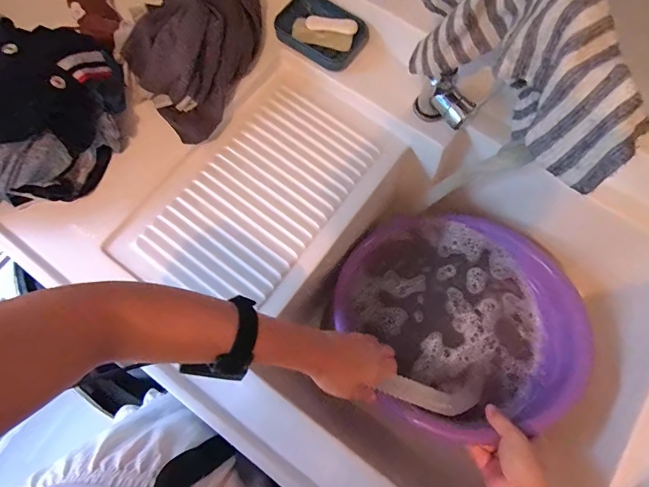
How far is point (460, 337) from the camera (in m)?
0.504
